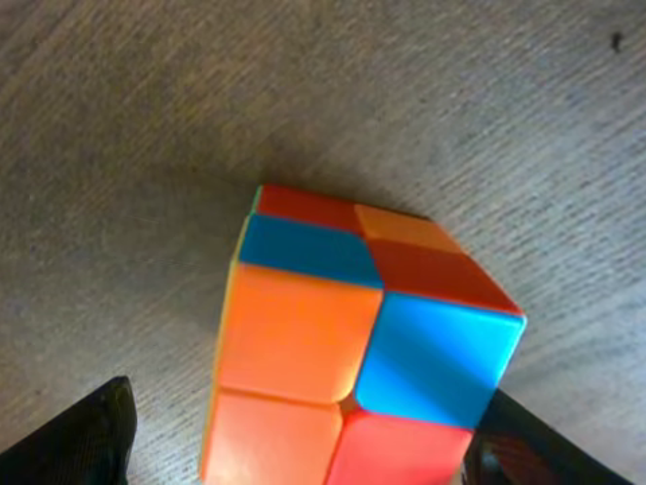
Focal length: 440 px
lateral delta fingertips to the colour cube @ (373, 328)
1.5 centimetres right
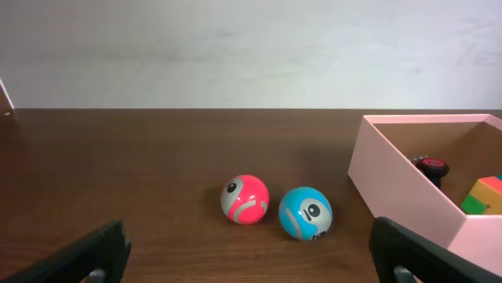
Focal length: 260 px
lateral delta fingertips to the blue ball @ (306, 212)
5.7 centimetres right
